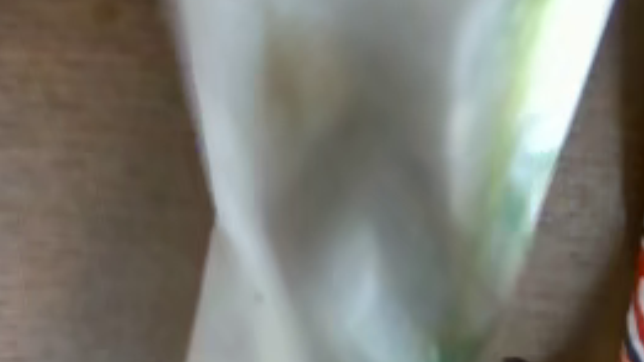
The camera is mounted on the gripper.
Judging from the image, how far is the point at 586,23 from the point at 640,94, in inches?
0.6
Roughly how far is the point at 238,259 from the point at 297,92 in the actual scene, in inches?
1.5
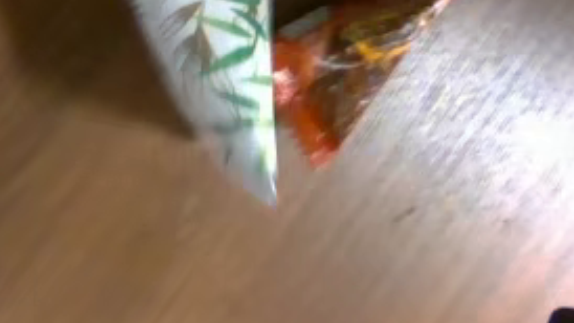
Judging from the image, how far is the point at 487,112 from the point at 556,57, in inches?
1.6
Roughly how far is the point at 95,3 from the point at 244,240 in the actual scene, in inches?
4.4
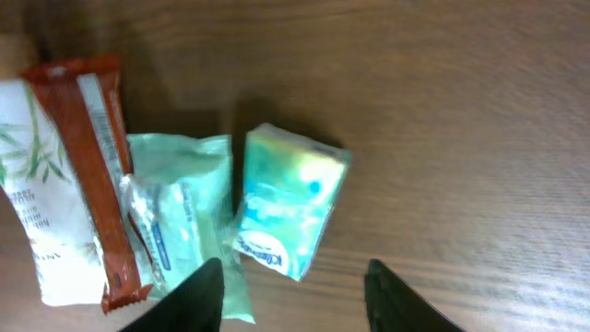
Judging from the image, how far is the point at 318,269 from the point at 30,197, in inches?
7.8
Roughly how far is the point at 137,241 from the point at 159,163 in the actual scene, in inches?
2.8
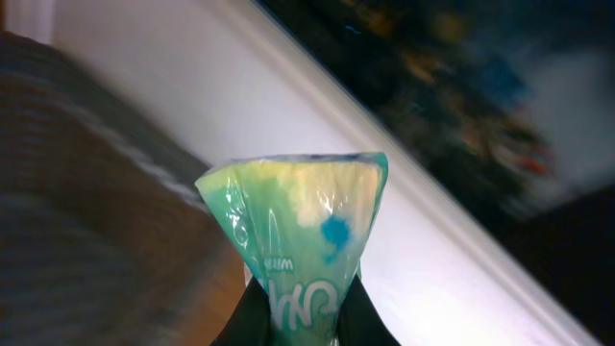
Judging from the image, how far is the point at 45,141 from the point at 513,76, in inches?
34.1
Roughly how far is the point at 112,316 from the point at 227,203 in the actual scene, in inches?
19.0
